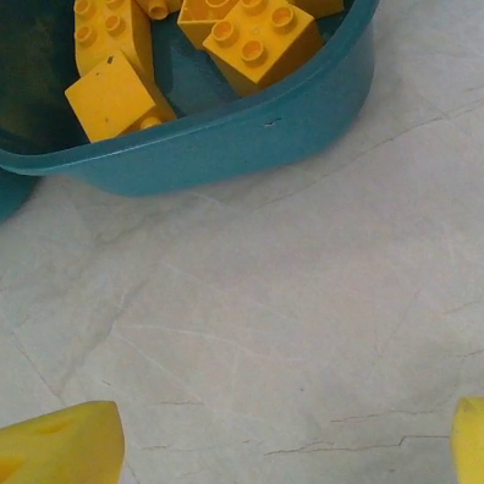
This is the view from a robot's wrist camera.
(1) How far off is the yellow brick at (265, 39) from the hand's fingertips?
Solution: Approximately 13.6 cm.
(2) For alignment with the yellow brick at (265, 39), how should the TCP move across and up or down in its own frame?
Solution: 0.6 cm left and 6.2 cm up.
